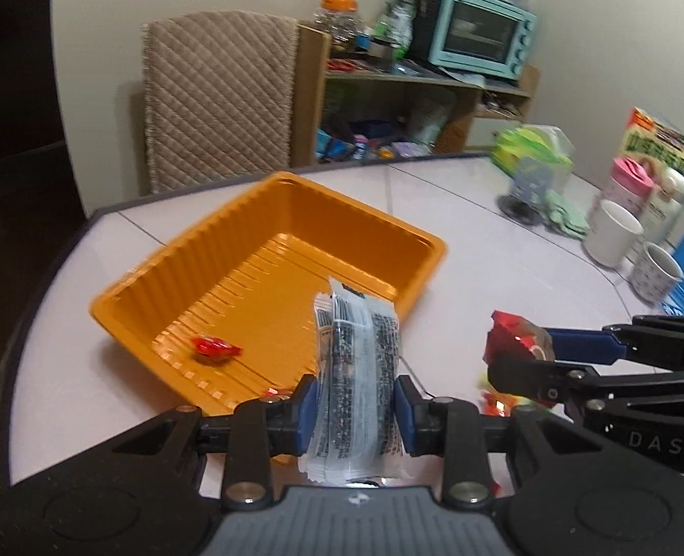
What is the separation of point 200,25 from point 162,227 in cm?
72.3

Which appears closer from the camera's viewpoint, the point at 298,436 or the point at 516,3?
the point at 298,436

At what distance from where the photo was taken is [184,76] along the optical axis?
0.87 metres

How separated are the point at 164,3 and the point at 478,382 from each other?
126.2 centimetres

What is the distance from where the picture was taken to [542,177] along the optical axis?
21.10 inches

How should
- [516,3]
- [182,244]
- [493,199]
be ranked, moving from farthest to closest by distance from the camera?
1. [516,3]
2. [493,199]
3. [182,244]

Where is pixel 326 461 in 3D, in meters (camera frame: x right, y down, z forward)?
(-0.006, 0.071, 0.136)

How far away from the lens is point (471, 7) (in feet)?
3.17

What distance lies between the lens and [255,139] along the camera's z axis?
1.08m

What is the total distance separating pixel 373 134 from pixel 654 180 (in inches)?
37.89

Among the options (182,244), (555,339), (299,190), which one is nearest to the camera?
(555,339)

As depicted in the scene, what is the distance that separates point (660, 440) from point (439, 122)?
138.5cm

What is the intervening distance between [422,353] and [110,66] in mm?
1237

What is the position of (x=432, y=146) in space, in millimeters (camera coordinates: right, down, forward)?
(341, -508, 1370)

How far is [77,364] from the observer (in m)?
0.29

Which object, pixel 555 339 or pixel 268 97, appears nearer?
pixel 555 339

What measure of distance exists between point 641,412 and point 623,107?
53.05 inches

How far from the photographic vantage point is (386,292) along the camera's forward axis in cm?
41.1

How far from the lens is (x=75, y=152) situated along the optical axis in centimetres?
104.0

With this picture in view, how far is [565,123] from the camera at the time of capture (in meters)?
1.17

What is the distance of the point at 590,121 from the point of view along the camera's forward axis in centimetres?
107.0

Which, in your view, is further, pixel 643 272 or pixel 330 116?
pixel 330 116

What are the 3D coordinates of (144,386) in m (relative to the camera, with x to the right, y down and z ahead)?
(-0.175, 0.094, 0.293)
